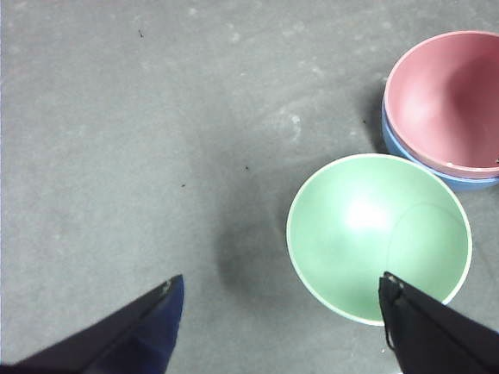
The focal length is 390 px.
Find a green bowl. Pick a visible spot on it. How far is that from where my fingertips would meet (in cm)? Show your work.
Where the fingertips would meet: at (282, 286), depth ≈ 13.3 cm
Green bowl: at (371, 215), depth ≈ 38.6 cm
Forward = object depth - fingertip depth = 38.6 - 13.3 = 25.3 cm
Right of the fingertips ≈ 8.8 cm
Down from the fingertips ≈ -1.9 cm
Straight-line distance = √(forward² + right² + down²) = √(25.3² + 8.8² + (-1.9)²) = 26.9 cm
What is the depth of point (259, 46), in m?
0.507
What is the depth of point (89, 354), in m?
0.082
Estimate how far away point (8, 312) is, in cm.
39.5
